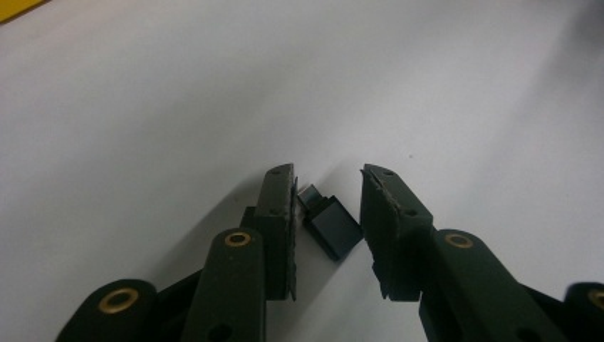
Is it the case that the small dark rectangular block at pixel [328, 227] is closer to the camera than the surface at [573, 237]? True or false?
True

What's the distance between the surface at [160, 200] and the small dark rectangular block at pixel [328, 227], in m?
About 0.061 m

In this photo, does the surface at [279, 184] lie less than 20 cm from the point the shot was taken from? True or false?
True

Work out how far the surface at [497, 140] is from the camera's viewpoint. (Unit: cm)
About 14.7 cm

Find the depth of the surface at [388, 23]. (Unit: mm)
About 161 mm

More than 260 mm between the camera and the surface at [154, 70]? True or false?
False

